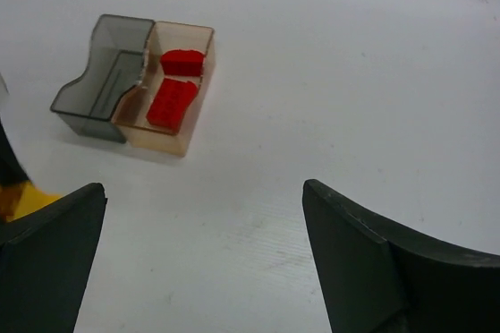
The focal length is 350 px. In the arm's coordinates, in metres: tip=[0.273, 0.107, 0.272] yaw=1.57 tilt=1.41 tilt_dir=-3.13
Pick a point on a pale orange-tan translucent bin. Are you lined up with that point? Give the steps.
Pale orange-tan translucent bin: pixel (153, 139)
Where the gripper would land if lowered vertically: (232, 286)
Error right in the image ≈ -0.084 m
Error up in the image ≈ 0.152 m
Image right, in the arm's axes = (cos(yaw), sin(yaw)) = (cos(1.57), sin(1.57)) = (0.001, 1.000)
Image up, in the arm's axes = (-sin(yaw), cos(yaw)) = (-1.000, 0.001)
Move = error right × image right + error up × image up = -0.084 × (0.001, 1.000) + 0.152 × (-1.000, 0.001) = (-0.152, -0.084) m
Target = tip + move = (0.273, 0.107) + (-0.152, -0.084) = (0.121, 0.023) m
Length of the move = √((-0.152)² + (-0.084)²) = 0.174 m
Lined up (within 0.02 m)? 0.174 ≥ 0.02, so no
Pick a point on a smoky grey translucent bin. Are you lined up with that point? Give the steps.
Smoky grey translucent bin: pixel (88, 118)
Where the gripper would land if lowered vertically: (232, 286)
Error right in the image ≈ -0.155 m
Error up in the image ≈ 0.170 m
Image right, in the arm's axes = (cos(yaw), sin(yaw)) = (cos(1.57), sin(1.57)) = (0.001, 1.000)
Image up, in the arm's axes = (-sin(yaw), cos(yaw)) = (-1.000, 0.001)
Move = error right × image right + error up × image up = -0.155 × (0.001, 1.000) + 0.170 × (-1.000, 0.001) = (-0.170, -0.155) m
Target = tip + move = (0.273, 0.107) + (-0.170, -0.155) = (0.103, -0.048) m
Length of the move = √((-0.170)² + (-0.155)²) = 0.230 m
Lined up (within 0.02 m)? 0.230 ≥ 0.02, so no
